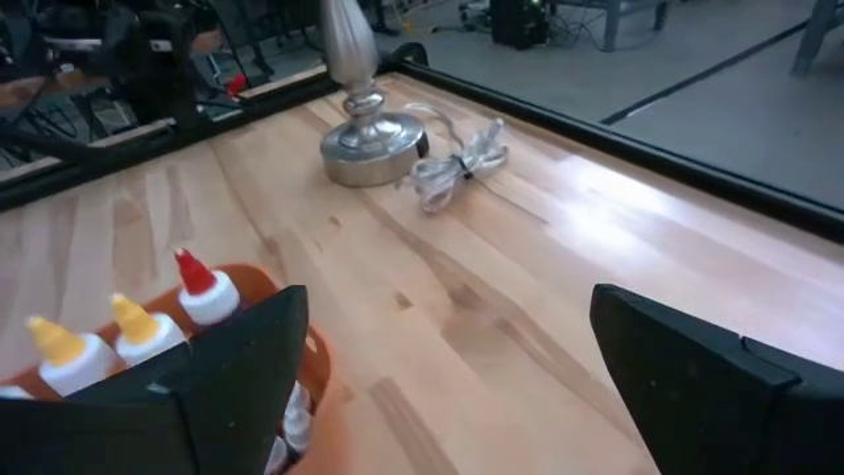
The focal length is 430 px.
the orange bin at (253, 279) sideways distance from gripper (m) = 0.116 left
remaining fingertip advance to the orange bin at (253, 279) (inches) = 5.9
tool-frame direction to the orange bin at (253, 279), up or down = down
